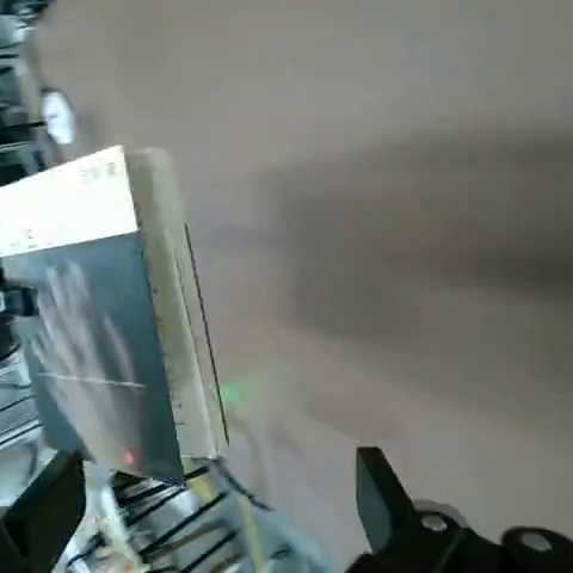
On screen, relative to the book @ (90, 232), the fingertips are lower.
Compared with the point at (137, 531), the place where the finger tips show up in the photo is higher.
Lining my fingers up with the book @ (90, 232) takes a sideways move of 10.1 cm left.
